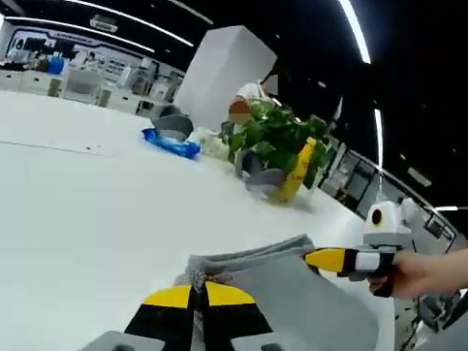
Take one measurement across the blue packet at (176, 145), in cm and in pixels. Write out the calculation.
Physical span ≈ 17.3 cm
Edges: (143, 133), (199, 153)
Span in the image = sqrt((199 - 143)^2 + (153 - 133)^2) = 59 px
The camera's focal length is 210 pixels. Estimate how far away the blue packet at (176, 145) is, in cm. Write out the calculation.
Distance from the camera = focal length * physical span / span in the image = 210 * 17.3 / 59 = 61.6 cm
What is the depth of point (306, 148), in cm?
54.3
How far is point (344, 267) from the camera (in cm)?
17.9
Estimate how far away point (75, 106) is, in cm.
61.2
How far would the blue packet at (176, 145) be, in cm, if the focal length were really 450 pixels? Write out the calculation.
Distance from the camera = focal length * physical span / span in the image = 450 * 17.3 / 59 = 131.9 cm
